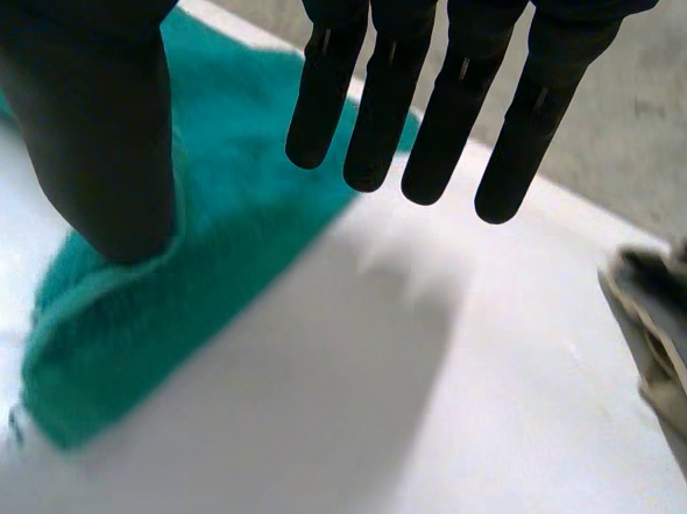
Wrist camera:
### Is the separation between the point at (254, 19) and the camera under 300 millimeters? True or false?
false

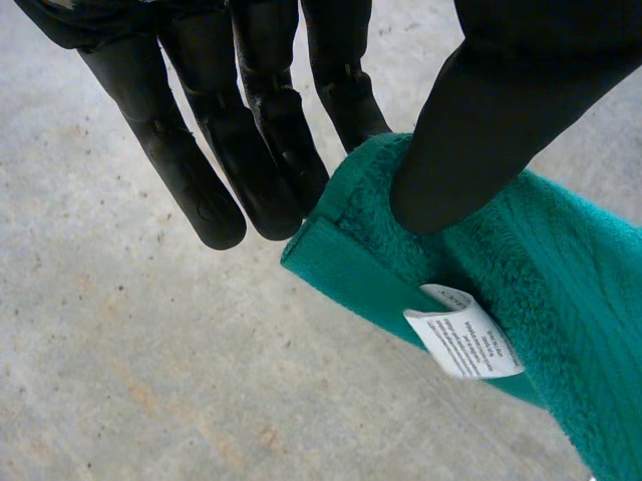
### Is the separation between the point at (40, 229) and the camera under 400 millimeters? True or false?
false

